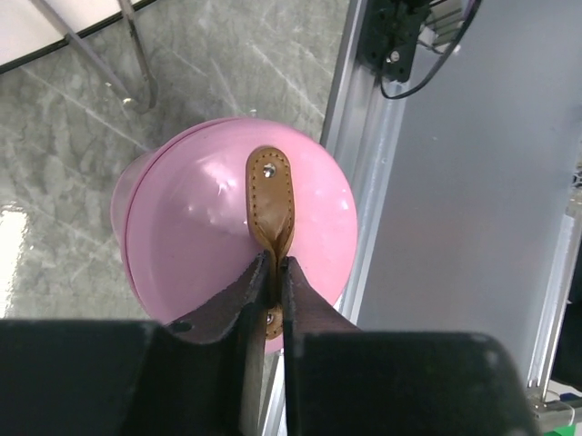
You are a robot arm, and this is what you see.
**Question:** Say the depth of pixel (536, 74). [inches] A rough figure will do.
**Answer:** 20 in

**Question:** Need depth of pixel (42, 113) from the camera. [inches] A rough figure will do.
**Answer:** 9 in

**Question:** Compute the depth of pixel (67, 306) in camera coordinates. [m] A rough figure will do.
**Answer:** 0.26 m

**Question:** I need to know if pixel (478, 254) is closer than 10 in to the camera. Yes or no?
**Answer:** no

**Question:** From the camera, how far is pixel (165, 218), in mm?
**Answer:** 139 mm

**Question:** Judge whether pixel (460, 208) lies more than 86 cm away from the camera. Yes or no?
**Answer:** no

